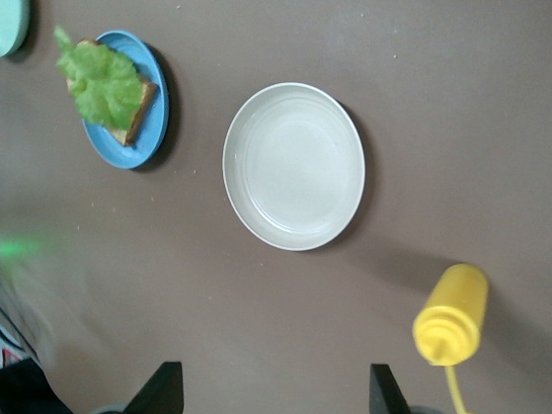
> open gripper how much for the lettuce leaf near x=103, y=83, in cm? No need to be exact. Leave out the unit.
11
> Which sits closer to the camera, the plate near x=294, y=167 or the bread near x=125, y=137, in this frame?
plate
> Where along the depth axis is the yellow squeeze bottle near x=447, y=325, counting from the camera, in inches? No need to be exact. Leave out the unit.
11
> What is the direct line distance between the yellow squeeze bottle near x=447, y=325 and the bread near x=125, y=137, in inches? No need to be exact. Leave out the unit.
21
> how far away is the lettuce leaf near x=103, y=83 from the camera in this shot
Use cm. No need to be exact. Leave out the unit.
56
